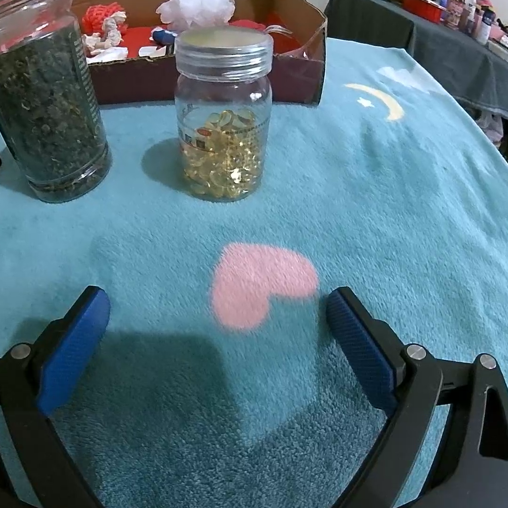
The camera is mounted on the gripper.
[request] Is the pink heart located at 261,283 narrow enough to fit in the gripper, which opens to 7.2 cm?
(A) Yes
(B) No
[reply] (A)
[request] Starting from the box located at 301,52, which way in the image do you go to reach the blue cloth located at 407,217: up or down?
(A) up
(B) down
[reply] (B)
[request] Find the blue cloth located at 407,217 in the image. Is the box located at 301,52 to the right or left of it?
(A) left
(B) right
[reply] (A)
[request] Direction in the image for moving the pink heart located at 261,283 to the pouf located at 198,5? Select up or down.
(A) down
(B) up
[reply] (B)
[request] Keeping the box located at 301,52 where it is, which way must the pouf located at 198,5 be moved to reach it, right or left?
(A) right
(B) left
[reply] (A)
